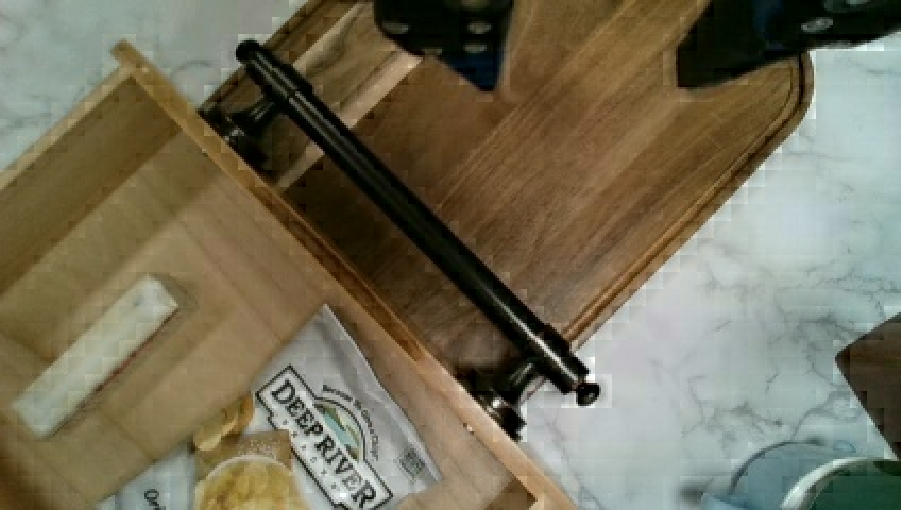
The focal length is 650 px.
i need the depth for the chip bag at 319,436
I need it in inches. 16
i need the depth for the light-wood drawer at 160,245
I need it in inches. 18
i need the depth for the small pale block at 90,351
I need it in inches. 16
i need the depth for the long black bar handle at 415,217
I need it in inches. 15
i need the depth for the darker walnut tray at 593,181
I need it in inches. 18
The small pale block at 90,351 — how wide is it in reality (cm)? 3
